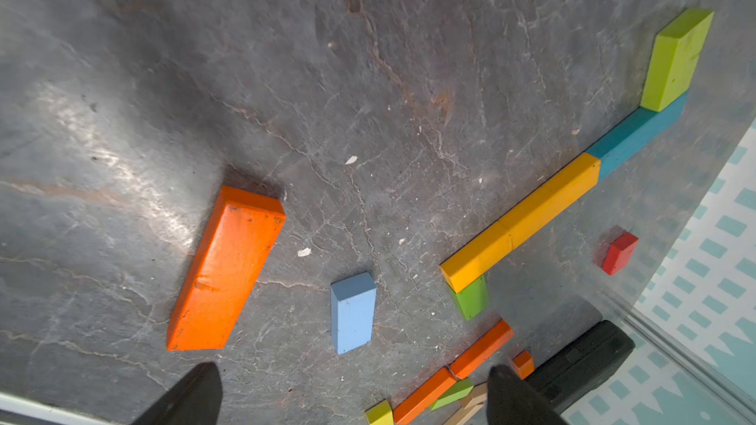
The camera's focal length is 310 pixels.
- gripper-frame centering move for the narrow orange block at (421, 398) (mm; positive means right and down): 88, 282
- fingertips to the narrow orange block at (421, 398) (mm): 345
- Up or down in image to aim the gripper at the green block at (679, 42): up
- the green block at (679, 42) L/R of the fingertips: right
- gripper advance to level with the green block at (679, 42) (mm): 168
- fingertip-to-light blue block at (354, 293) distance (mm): 108
